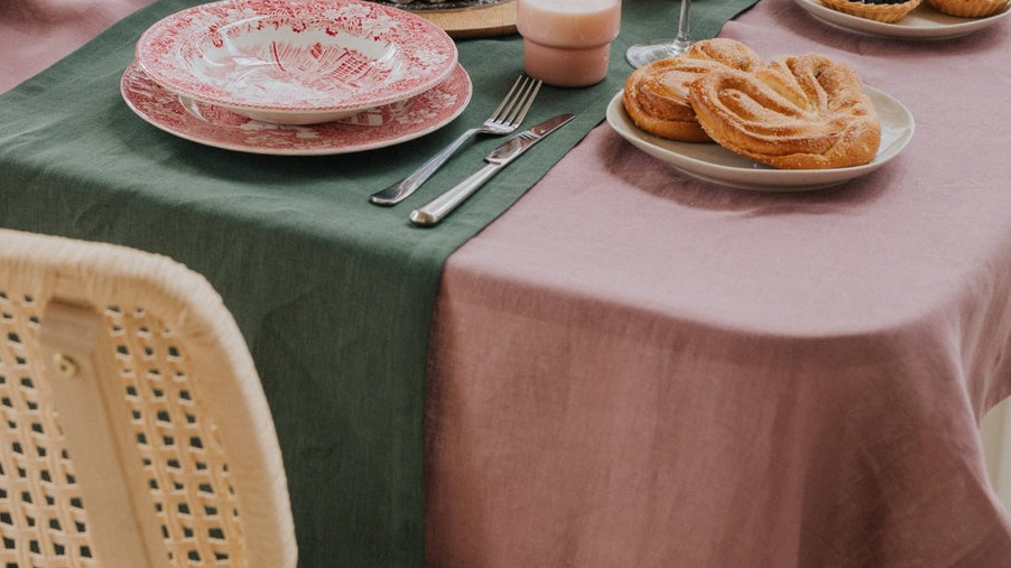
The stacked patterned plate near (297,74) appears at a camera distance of 1.85m.
